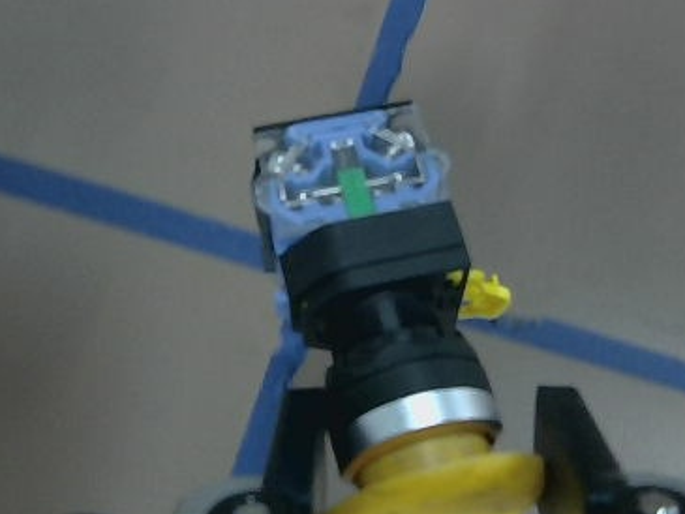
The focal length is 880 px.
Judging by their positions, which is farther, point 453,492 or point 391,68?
point 391,68

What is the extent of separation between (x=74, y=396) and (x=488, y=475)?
14.0cm

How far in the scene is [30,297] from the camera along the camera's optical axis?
9.29 inches

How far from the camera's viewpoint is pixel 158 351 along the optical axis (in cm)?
24.5

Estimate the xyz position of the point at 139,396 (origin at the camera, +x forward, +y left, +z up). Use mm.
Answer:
(246, 56, -39)

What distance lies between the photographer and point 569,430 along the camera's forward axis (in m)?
0.14

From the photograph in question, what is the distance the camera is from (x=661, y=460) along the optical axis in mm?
282

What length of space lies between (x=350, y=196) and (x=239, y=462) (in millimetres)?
119

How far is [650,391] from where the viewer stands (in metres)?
0.28

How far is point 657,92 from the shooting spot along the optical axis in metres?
0.26

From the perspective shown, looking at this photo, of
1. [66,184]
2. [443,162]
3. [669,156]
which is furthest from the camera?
[669,156]

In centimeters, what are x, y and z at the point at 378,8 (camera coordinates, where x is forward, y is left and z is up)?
(24.2, -1.0, 6.9)

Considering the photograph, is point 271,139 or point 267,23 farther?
point 267,23

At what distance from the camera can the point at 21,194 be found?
0.759 ft

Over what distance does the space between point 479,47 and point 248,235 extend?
85mm

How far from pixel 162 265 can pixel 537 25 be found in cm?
12.7

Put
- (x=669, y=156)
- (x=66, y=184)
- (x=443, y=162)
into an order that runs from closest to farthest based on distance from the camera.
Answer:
(x=443, y=162) < (x=66, y=184) < (x=669, y=156)

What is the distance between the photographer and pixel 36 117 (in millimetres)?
229

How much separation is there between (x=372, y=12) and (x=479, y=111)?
1.65 inches

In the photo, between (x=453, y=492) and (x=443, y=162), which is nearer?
(x=453, y=492)

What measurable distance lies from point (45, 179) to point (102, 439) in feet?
0.24

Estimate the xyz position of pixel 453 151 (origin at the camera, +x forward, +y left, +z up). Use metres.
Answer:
(0.253, -0.032, 0.031)

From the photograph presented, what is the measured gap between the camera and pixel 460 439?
0.477ft
